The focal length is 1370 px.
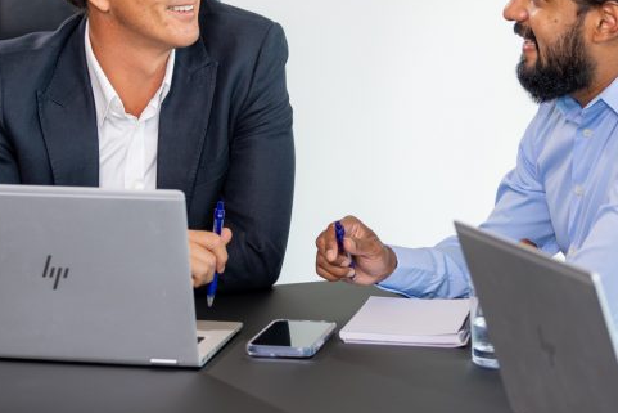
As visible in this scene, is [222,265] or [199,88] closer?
[222,265]

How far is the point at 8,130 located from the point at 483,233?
121 centimetres

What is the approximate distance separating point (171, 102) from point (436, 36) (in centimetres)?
189

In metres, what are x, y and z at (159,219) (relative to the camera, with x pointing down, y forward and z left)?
(0.01, 1.64, 0.18)

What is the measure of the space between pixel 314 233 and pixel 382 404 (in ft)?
8.32

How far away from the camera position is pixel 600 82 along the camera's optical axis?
2.22 m

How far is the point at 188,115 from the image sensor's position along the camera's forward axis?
2398 millimetres

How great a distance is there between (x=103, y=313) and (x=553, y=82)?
0.87 meters

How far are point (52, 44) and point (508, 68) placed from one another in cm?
211

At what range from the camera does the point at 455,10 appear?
4.16 metres

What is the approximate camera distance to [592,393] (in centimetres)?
127

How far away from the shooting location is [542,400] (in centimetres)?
140

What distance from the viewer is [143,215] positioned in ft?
5.38

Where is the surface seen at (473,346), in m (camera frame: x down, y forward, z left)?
(0.18, 1.73, -0.21)

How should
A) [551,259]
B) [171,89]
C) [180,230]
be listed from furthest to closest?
[171,89], [180,230], [551,259]

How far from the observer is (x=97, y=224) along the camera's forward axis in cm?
167

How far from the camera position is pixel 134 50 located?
248 centimetres

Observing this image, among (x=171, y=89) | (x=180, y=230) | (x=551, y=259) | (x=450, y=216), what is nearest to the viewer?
(x=551, y=259)

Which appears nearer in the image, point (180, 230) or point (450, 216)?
point (180, 230)

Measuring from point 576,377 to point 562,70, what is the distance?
0.99 meters

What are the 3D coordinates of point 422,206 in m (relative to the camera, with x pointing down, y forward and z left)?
(0.00, 4.22, -0.35)

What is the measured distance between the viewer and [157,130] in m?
2.43

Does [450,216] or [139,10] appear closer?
[139,10]
